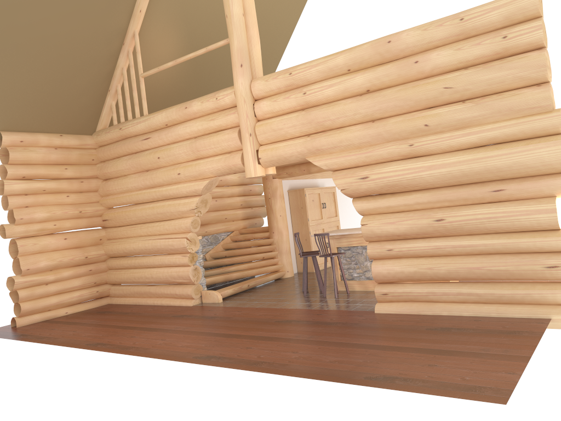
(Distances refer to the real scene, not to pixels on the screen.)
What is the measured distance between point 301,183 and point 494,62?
8.35m

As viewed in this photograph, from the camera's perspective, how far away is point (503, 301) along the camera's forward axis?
7.02 meters

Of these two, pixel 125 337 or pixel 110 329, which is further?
pixel 110 329

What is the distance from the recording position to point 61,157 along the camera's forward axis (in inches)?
465

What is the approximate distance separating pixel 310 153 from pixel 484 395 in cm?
529

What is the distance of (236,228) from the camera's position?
14.1 meters

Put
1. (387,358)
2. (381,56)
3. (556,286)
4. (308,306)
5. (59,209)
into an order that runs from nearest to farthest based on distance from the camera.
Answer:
(387,358), (556,286), (381,56), (308,306), (59,209)

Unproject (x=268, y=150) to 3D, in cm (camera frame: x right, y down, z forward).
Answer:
(-23, -115, 929)

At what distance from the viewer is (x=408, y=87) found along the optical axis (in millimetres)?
7632

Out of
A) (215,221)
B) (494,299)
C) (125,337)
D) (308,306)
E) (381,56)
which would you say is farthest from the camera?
(215,221)

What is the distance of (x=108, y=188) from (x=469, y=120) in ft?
29.1

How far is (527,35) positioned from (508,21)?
37 cm

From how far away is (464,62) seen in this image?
7186mm

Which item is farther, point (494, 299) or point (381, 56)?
point (381, 56)

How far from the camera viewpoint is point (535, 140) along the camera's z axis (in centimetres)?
666

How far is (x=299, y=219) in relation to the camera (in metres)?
14.0

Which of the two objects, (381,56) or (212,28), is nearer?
(381,56)

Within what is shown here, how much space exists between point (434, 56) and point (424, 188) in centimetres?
203

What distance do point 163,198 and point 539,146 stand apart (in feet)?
25.7

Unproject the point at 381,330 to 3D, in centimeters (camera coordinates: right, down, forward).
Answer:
(146, 173, 703)

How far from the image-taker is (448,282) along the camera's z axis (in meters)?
7.56

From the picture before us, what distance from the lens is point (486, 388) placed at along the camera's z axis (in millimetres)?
4590

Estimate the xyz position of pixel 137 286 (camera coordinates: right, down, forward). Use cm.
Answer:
(-356, 189, 1209)
